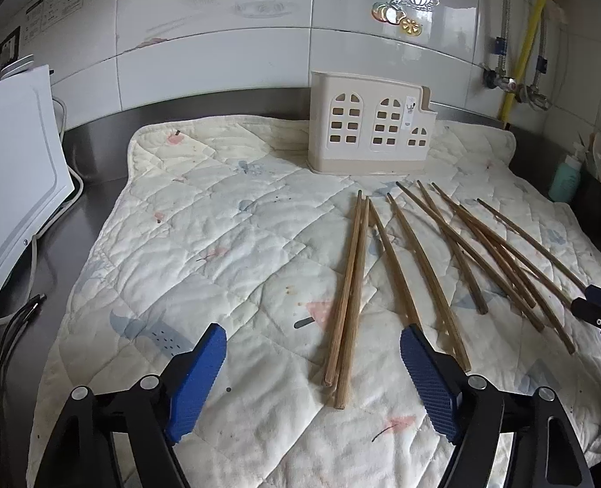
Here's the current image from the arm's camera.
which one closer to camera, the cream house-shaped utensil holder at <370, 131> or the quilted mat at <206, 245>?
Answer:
In this photo, of the cream house-shaped utensil holder at <370, 131> and the quilted mat at <206, 245>, the one closer to the camera is the quilted mat.
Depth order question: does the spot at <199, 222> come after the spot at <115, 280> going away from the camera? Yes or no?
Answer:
Yes.
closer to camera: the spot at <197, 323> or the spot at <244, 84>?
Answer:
Measured from the camera, the closer of the spot at <197, 323> and the spot at <244, 84> is the spot at <197, 323>.
